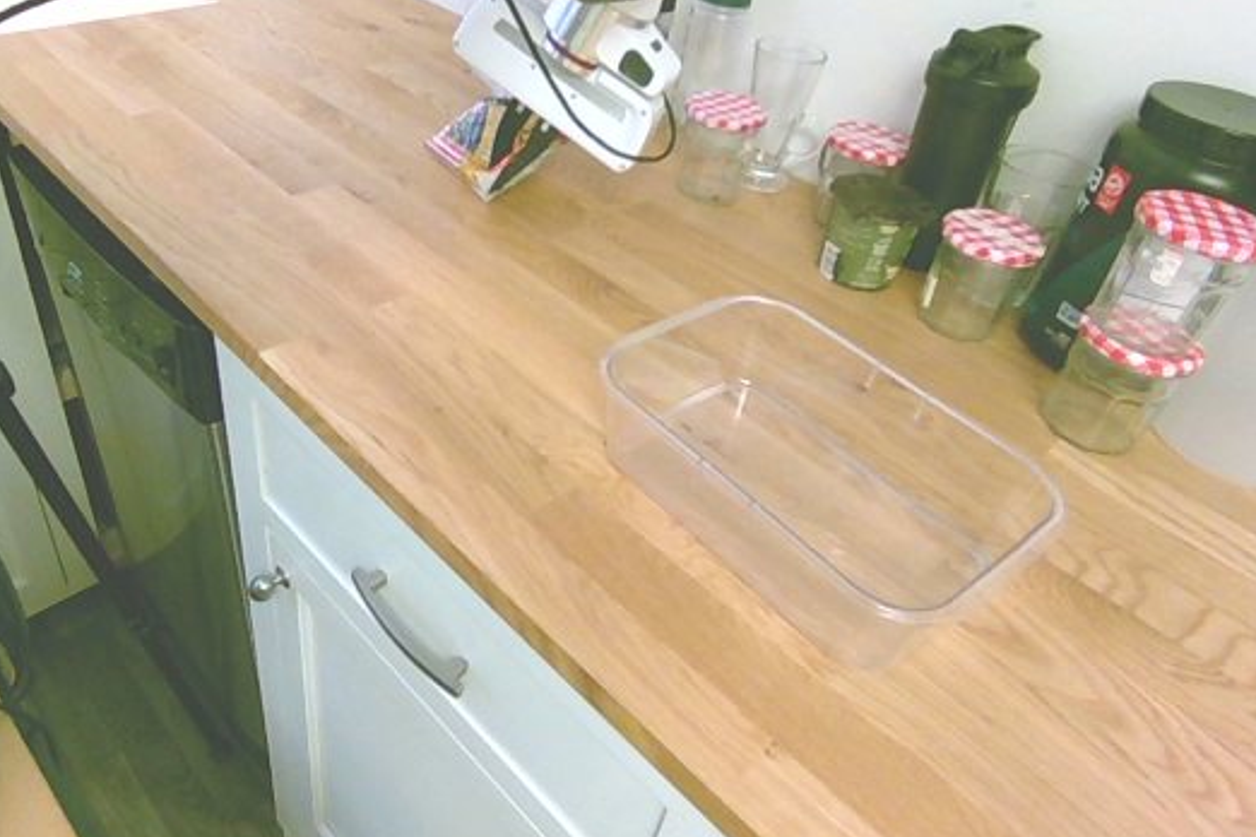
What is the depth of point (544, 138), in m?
0.856
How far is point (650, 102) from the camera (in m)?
0.794
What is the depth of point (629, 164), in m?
0.828
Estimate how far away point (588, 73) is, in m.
0.805
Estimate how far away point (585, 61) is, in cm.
79.5
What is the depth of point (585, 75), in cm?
80.8
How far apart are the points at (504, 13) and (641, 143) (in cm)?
16.5
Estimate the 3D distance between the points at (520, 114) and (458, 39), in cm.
8.6
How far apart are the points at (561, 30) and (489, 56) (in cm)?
8.7
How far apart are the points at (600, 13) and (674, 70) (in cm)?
9.0
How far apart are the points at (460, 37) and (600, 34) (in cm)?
14.2
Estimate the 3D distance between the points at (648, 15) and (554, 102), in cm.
11.2
